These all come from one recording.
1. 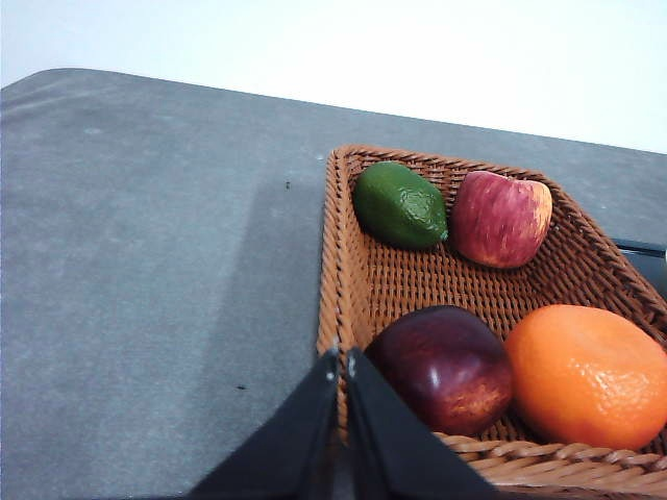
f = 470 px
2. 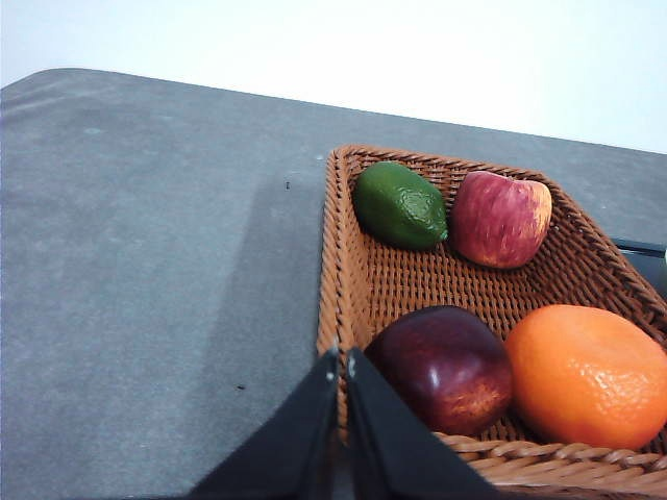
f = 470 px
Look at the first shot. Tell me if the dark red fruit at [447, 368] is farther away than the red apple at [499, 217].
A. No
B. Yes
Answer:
A
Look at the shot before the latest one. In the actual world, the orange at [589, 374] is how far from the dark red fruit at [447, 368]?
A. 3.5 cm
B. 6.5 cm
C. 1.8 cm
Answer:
B
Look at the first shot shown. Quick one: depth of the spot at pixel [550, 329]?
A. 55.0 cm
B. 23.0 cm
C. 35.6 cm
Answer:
B
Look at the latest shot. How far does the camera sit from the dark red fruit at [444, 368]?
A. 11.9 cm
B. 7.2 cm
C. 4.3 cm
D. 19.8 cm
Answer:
D
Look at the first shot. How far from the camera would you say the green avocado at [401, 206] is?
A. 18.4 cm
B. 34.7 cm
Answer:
B
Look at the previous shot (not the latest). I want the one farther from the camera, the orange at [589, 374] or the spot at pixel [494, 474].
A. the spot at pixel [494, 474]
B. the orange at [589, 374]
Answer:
B
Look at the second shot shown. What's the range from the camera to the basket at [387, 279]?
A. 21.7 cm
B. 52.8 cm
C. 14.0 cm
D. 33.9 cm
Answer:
D
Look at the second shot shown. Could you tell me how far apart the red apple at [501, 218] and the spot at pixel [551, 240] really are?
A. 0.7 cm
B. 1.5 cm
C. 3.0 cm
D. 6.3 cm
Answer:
D
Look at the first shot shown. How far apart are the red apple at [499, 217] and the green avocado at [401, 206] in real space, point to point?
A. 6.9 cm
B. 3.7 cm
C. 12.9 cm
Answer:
A
